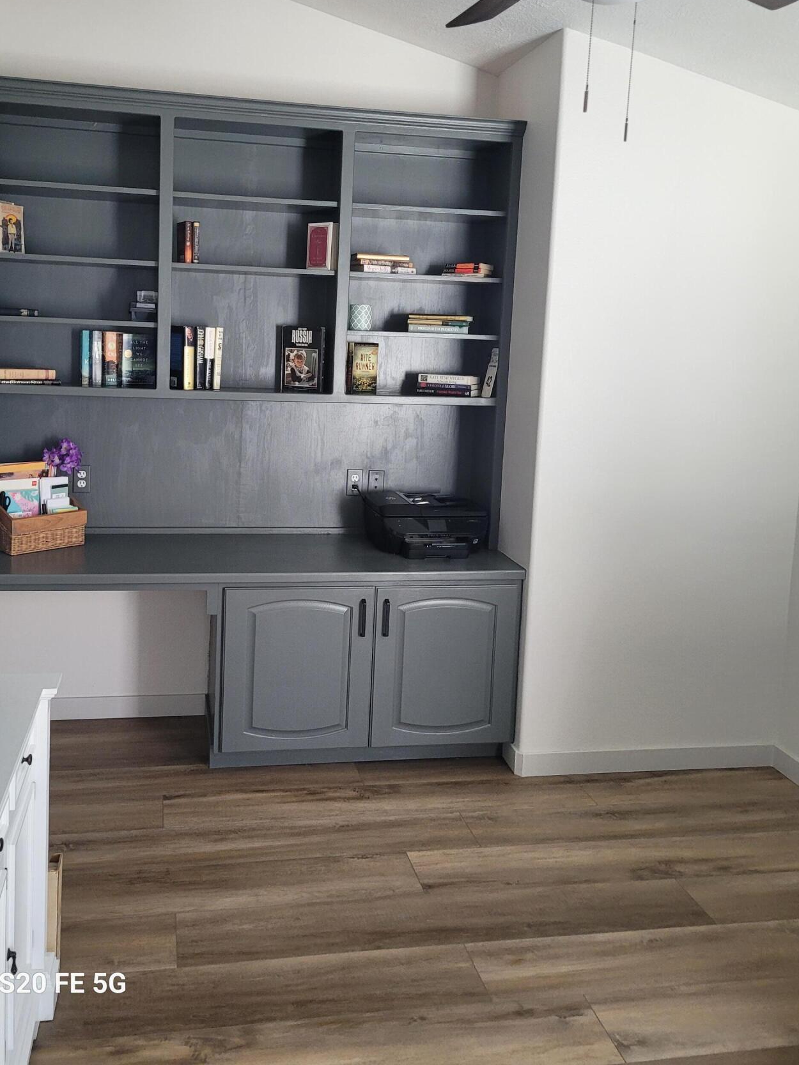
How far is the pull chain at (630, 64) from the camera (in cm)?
196.5
